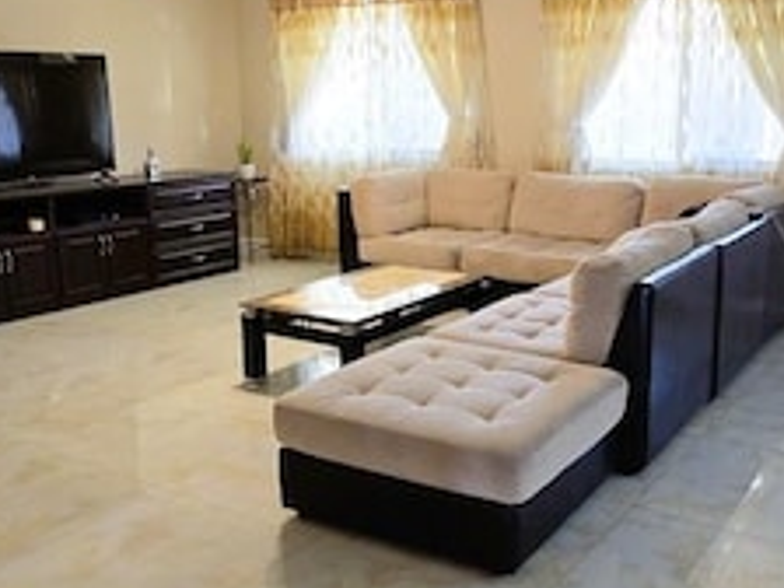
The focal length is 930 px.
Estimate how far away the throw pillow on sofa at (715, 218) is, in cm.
423.0
